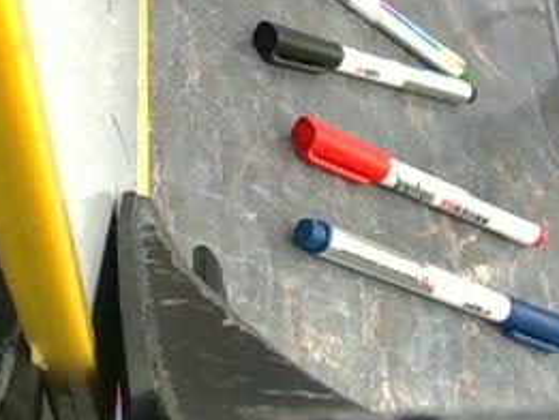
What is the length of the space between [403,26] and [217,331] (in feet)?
1.16

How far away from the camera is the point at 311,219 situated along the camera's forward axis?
0.984 ft

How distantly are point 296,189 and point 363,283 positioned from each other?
0.04 meters

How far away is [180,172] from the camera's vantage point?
0.28 meters

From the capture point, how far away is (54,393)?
0.309 ft

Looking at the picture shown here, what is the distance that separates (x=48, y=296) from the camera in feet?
0.27

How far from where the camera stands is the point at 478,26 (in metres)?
0.52

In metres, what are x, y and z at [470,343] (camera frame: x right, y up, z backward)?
(0.064, -0.045, -0.348)

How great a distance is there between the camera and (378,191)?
355mm

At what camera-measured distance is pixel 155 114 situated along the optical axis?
0.28 meters

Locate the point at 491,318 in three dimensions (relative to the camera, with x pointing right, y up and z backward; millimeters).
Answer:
(73, -37, -356)

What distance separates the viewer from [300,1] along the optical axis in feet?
1.28

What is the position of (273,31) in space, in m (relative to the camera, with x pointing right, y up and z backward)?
(-0.003, 0.065, -0.340)

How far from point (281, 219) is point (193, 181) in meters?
0.04

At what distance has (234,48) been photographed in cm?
33.2
